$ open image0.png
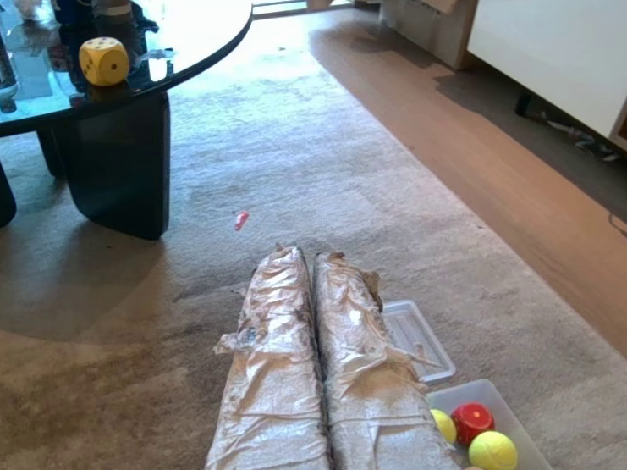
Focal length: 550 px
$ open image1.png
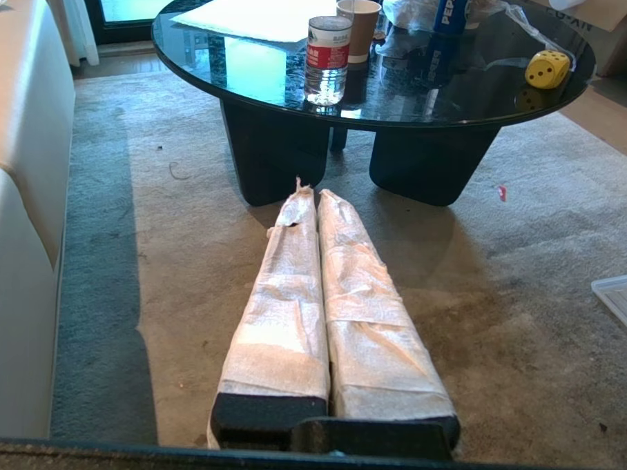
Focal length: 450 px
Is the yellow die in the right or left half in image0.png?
left

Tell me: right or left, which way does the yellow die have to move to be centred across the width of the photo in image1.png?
left

